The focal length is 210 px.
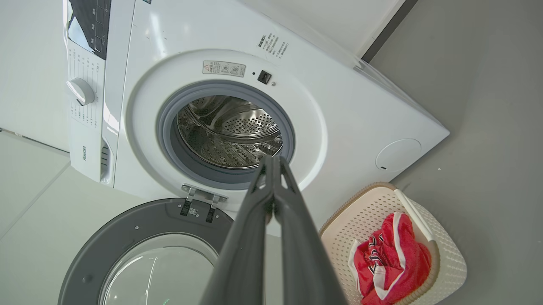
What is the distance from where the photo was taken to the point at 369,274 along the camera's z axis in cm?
48.8

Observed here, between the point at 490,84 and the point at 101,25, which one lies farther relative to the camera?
the point at 490,84

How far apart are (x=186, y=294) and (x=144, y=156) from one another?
1.251 ft

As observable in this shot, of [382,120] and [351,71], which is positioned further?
[382,120]

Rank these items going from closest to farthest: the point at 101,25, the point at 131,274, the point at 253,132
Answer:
the point at 101,25
the point at 131,274
the point at 253,132

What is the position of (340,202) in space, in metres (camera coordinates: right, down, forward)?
(0.220, 0.159, 0.654)

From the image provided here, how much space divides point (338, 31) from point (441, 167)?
66.7 cm

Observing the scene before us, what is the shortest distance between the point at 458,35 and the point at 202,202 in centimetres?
89.8

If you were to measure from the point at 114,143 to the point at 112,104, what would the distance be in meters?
0.113

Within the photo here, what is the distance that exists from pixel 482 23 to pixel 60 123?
184.2 cm

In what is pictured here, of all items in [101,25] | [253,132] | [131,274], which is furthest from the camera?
[253,132]

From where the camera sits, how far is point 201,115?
35.60 inches

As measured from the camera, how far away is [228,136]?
95.8 cm

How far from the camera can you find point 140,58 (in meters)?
0.384

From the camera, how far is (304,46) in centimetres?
36.7

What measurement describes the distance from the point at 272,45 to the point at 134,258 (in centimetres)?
57.9

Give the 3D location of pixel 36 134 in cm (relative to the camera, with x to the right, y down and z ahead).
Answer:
(-137.5, -9.5, 118.6)

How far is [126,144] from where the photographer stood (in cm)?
51.5

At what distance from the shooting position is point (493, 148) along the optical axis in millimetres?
428

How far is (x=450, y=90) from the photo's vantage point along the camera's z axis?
1.836 ft

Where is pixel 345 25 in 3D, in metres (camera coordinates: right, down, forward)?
(0.311, -0.520, 0.861)

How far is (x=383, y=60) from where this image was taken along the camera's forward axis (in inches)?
34.12

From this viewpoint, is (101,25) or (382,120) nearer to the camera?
(101,25)
